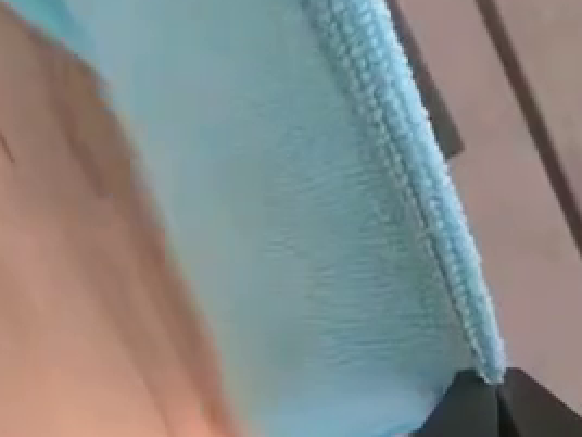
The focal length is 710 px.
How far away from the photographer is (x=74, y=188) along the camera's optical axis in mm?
301

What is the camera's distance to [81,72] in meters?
0.317

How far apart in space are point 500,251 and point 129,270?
1426 mm

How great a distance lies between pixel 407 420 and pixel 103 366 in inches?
7.58

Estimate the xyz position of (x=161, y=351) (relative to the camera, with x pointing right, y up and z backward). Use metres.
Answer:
(-0.052, -0.055, -0.299)

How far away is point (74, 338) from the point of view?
0.284 meters

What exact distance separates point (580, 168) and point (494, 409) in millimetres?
1956

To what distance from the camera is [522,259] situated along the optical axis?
1645 millimetres

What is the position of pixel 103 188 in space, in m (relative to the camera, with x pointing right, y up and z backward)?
(-0.075, 0.012, -0.307)

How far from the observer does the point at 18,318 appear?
27.7cm

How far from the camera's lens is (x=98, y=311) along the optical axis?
0.955 ft

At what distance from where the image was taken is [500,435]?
3.15 inches

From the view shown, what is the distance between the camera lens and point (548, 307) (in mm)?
1644

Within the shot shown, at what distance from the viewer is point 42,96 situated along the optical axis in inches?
12.06

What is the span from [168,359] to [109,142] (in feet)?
0.309

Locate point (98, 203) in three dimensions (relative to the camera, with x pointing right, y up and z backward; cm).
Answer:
(-7.6, 0.5, -30.4)
